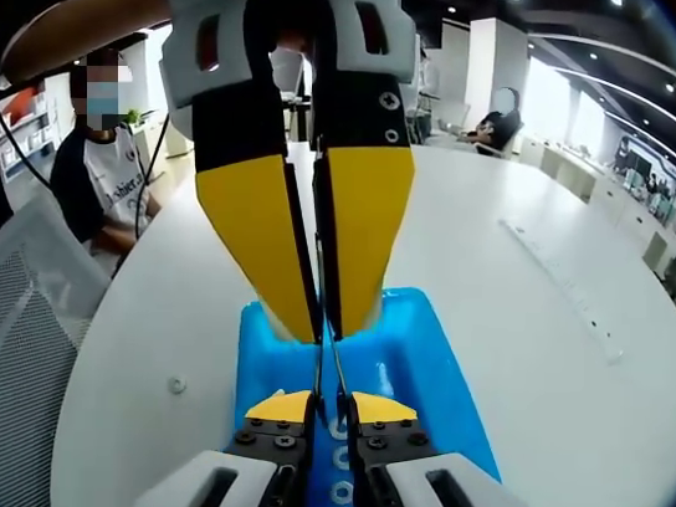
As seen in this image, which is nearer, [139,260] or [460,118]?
[139,260]

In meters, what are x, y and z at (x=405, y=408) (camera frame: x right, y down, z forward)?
(0.025, 0.056, 0.081)

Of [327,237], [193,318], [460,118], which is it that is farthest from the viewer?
[460,118]

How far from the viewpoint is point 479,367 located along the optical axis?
17.7 centimetres

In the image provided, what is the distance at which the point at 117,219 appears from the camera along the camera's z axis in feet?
1.851

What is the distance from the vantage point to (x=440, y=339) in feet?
0.465

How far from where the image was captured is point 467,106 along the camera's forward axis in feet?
8.980

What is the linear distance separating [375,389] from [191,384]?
0.449ft

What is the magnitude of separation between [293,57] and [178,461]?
1.028m

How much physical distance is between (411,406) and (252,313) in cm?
12.3

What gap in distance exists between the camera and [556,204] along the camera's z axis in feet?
1.648

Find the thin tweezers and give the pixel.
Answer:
(341, 380)

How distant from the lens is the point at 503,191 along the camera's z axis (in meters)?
0.496

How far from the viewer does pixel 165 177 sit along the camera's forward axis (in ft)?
8.752

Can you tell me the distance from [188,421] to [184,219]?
304mm

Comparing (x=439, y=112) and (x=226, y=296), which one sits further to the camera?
(x=439, y=112)

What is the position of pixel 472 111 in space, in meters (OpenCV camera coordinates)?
(1.953, -2.119, 3.066)

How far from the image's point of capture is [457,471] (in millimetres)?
44
